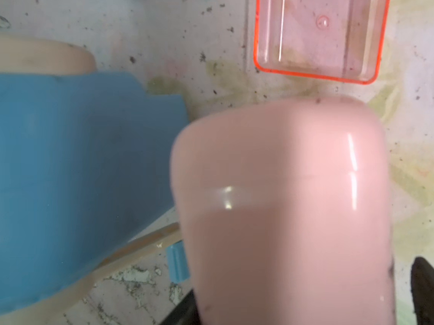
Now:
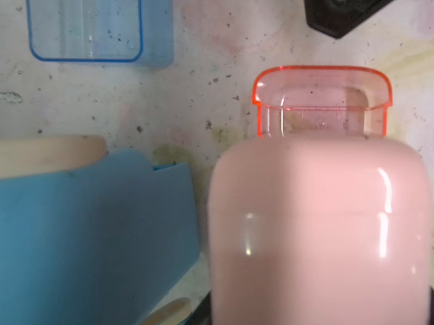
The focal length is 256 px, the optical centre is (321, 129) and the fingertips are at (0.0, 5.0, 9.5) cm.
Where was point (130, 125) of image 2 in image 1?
[123, 56]
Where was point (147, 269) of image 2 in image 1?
[143, 187]
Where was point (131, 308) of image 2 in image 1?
[129, 218]
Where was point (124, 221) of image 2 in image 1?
[118, 135]
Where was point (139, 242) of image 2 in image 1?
[134, 159]
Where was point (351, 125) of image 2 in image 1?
[349, 62]
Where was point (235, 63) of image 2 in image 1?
out of view
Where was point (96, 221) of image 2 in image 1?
[89, 129]
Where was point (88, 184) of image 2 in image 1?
[78, 93]
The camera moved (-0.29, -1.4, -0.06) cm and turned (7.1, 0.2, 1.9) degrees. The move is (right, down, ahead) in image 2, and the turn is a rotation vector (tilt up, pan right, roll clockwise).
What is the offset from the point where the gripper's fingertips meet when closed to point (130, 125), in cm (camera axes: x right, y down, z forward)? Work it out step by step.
Match in image 1: (123, 56)
Lens distortion: small, but non-square pixels can throw off triangulation
Depth ≈ 13.7 cm
Right of the camera = (x - centre x) × depth / focal length = (130 - 321) × 13.7 / 256 = -10.2 cm
Down from the camera = (y - centre y) × depth / focal length = (125 - 129) × 13.7 / 256 = -0.2 cm
From the fingertips = (right, down, depth) - fingertips = (-10.2, -0.2, 13.7) - (0.0, 5.0, 9.5) = (-10.2, -5.2, 4.2) cm
Between the fingers? no
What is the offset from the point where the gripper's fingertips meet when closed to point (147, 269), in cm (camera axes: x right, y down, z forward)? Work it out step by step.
Match in image 1: (143, 187)
Lens distortion: small, but non-square pixels can throw off triangulation
Depth ≈ 9.4 cm
Right of the camera ≈ -6.4 cm
Down from the camera ≈ 4.9 cm
From the fingertips = (right, down, depth) - fingertips = (-6.4, 4.9, 9.4) - (0.0, 5.0, 9.5) = (-6.4, -0.1, -0.1) cm
Between the fingers? no
